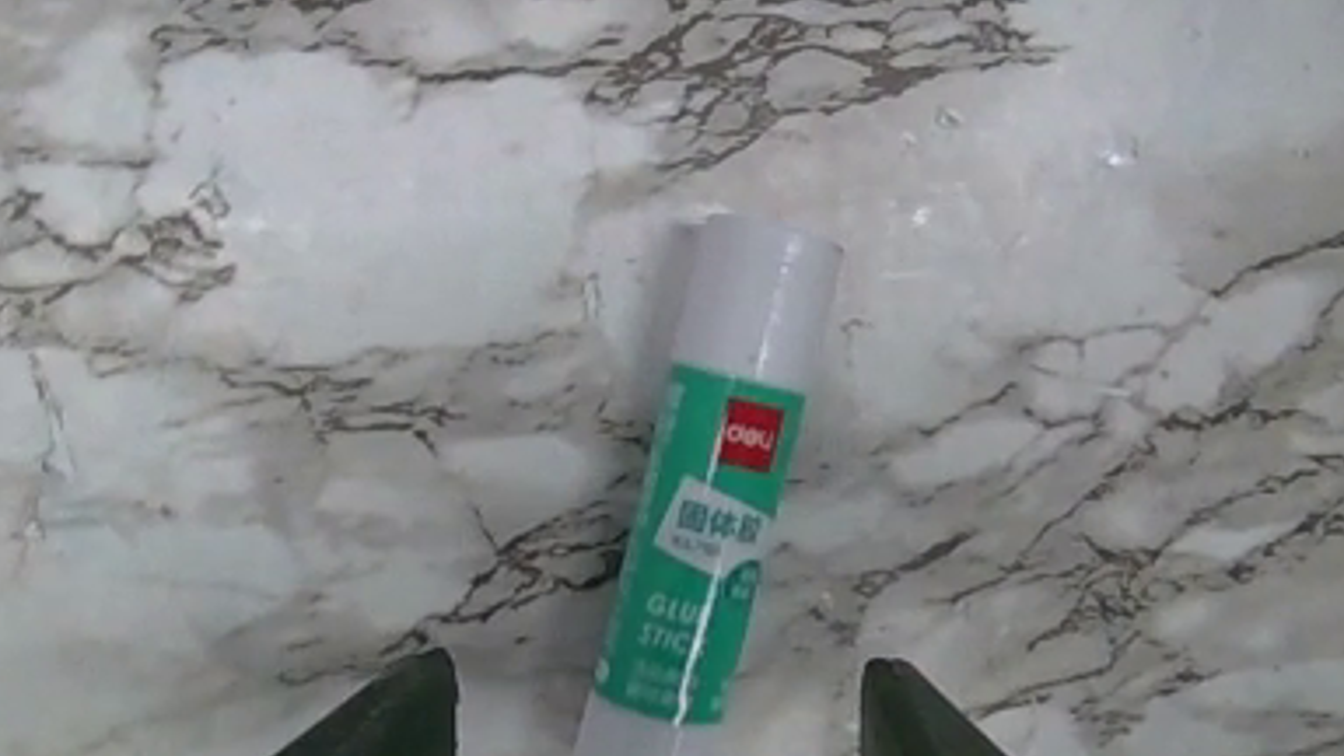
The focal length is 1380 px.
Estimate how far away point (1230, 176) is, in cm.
21.5
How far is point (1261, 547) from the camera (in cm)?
22.6
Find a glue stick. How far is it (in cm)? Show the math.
Location: (757, 299)
Edges: (640, 495), (773, 526)
Span in pixels = sqrt((773 - 640)^2 + (526 - 495)^2) = 137 px
True span ≈ 1.9 cm
Distance = focal length * true span / span in pixels = 1380 * 1.9 / 137 = 19.1 cm
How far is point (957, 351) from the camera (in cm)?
20.9
